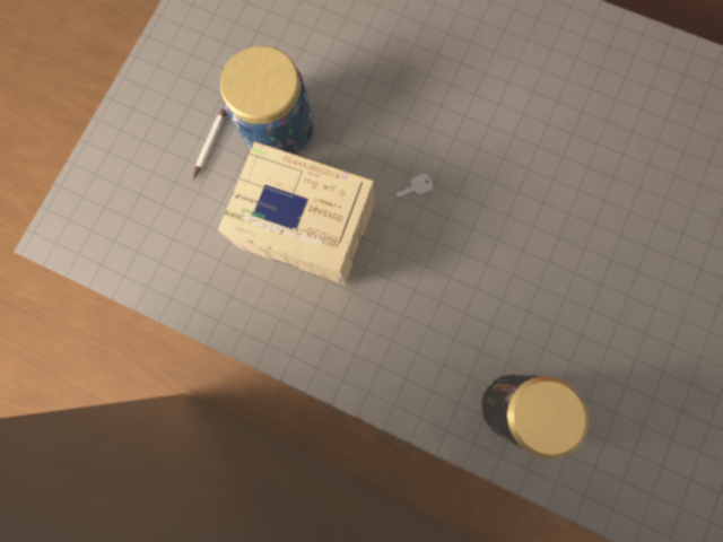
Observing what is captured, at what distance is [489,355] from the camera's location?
1.845 ft

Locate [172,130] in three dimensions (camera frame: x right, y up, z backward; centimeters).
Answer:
(-22.3, 16.6, -62.1)

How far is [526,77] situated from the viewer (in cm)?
61.8

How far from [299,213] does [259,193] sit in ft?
0.151

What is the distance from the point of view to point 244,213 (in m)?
0.518

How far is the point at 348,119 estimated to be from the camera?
2.021 ft

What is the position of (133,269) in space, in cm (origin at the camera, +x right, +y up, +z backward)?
(-25.6, 0.2, -59.2)

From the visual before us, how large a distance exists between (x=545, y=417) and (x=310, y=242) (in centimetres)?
26.1

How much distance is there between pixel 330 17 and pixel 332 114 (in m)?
0.127

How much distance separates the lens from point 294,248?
1.674 ft

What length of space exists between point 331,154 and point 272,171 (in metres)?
0.106

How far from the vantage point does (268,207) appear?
519 millimetres

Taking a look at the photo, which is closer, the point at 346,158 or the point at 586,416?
the point at 586,416

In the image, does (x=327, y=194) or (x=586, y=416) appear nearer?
(x=586, y=416)

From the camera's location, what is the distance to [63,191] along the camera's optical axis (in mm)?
612

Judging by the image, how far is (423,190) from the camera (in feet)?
1.948
